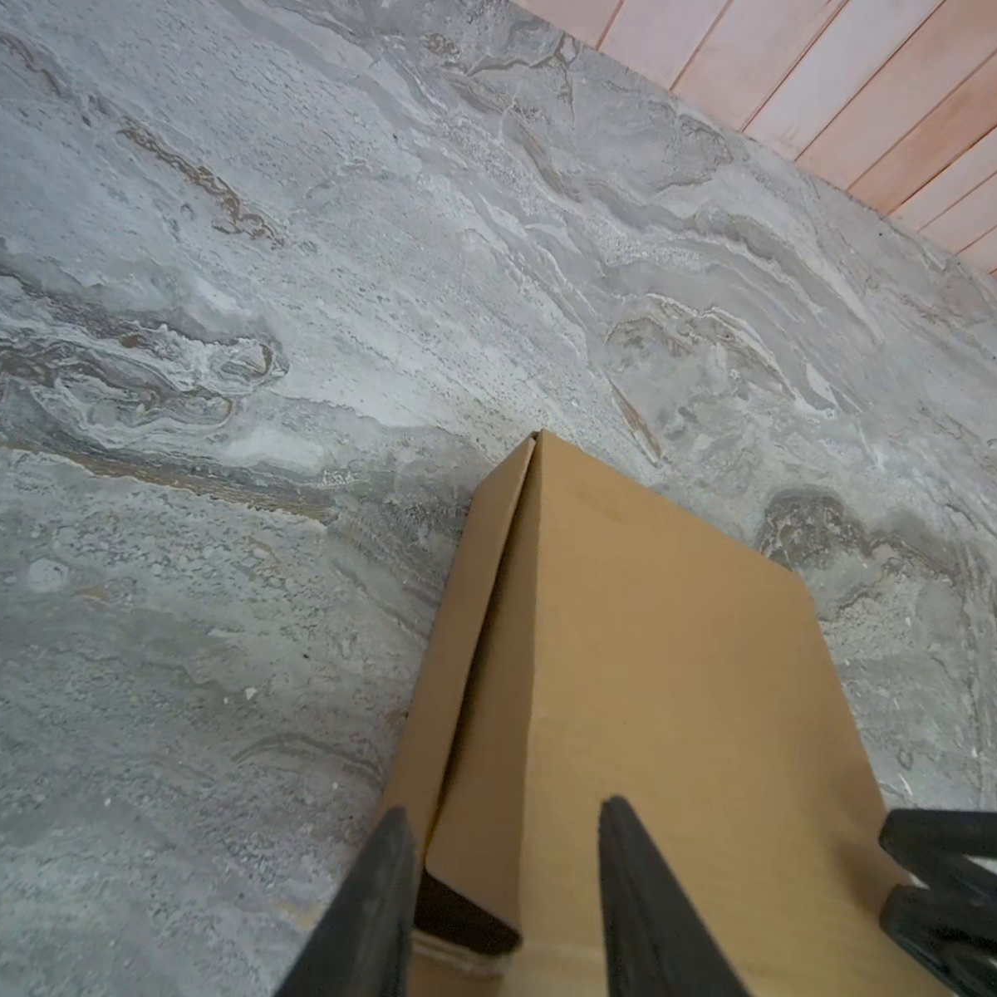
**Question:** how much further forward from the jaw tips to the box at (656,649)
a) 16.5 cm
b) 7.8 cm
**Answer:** b

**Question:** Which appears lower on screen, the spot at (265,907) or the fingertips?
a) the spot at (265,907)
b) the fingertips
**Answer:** a

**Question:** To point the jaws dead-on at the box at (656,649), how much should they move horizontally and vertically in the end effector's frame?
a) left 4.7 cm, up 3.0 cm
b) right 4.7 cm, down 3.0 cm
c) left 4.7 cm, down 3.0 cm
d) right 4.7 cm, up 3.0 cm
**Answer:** b

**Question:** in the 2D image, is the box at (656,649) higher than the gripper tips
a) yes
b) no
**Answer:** a

